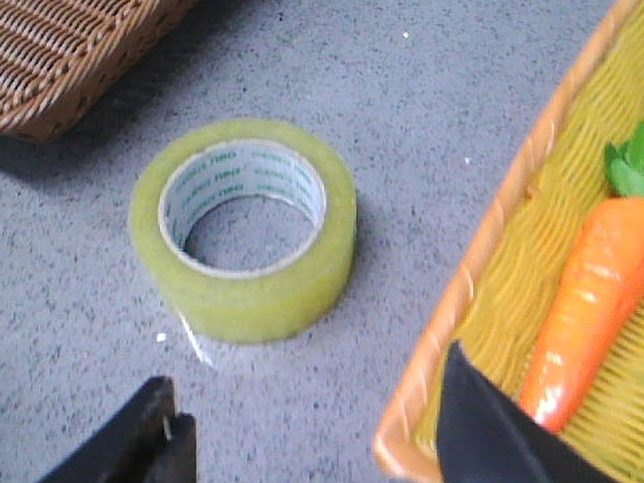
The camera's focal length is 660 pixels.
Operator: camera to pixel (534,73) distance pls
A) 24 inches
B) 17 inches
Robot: B
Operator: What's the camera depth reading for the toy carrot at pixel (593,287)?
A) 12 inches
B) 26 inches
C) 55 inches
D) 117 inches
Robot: A
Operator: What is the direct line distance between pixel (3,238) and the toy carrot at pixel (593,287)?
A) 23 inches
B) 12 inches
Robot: B
